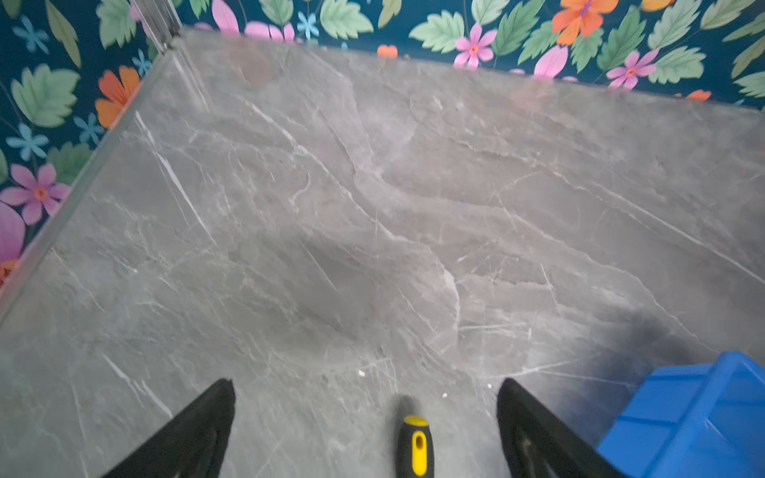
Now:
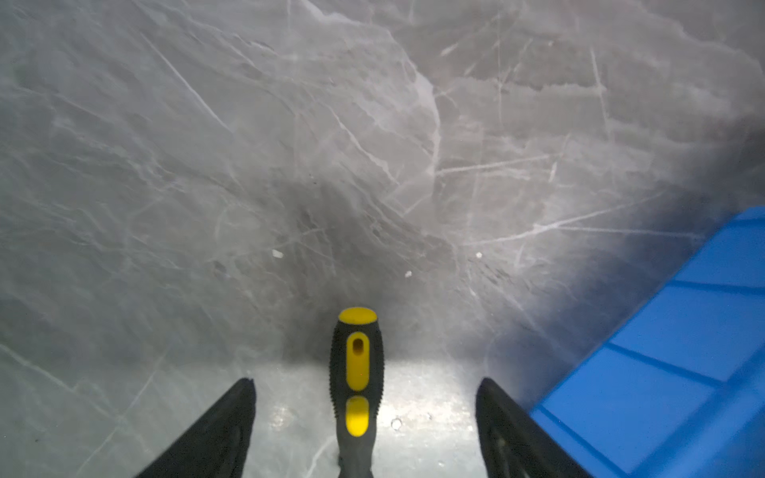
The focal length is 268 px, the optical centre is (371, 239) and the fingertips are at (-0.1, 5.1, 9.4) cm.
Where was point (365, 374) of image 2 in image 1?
[424, 464]
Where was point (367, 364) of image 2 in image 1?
[425, 456]
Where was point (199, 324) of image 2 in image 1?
[307, 420]
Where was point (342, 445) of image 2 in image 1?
out of view
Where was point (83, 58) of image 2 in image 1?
[265, 249]
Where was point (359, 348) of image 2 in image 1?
[420, 443]
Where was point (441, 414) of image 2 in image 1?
out of view
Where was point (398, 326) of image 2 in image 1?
[438, 434]
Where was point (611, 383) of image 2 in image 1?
out of view
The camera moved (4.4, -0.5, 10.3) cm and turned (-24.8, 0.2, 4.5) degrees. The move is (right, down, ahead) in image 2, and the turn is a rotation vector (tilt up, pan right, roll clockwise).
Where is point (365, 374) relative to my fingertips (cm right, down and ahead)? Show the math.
Same point in image 1: (424, 464)
Lens distortion: small, but non-square pixels can throw off triangulation
Depth ≈ 11.0 cm
Right of the camera ≈ -0.2 cm
Down from the camera ≈ 5.2 cm
From the fingertips = (right, down, depth) - fingertips = (-0.2, 5.2, 11.0) - (-0.1, 5.1, 9.4) = (-0.1, 0.1, 1.6) cm
Would the fingertips close on that exact spot? maybe
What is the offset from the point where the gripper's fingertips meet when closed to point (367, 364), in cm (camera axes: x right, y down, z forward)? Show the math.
Same point in image 1: (425, 456)
Lens distortion: small, but non-square pixels can throw off triangulation
Depth ≈ 11.1 cm
Right of the camera ≈ -0.2 cm
Down from the camera ≈ 4.8 cm
From the fingertips = (right, down, depth) - fingertips = (-0.2, 4.8, 11.1) - (-0.1, 5.1, 9.4) = (-0.1, -0.3, 1.7) cm
Would the fingertips close on that exact spot? no
